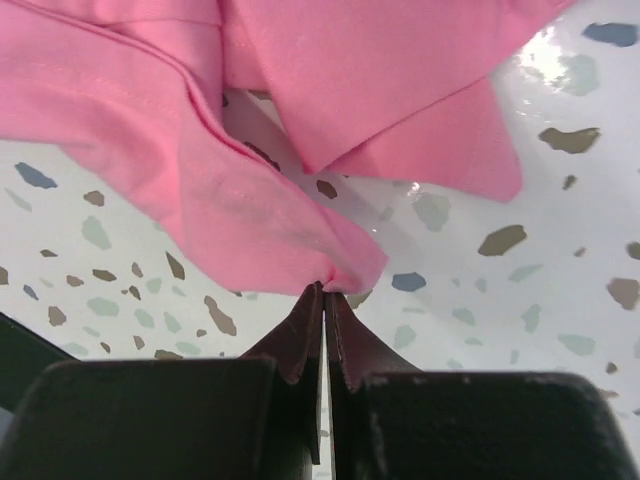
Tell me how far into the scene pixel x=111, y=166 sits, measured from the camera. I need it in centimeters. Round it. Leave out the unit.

14

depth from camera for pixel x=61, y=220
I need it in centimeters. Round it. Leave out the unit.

20

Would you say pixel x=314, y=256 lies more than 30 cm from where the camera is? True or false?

false

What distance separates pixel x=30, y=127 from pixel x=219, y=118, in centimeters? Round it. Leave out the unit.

6

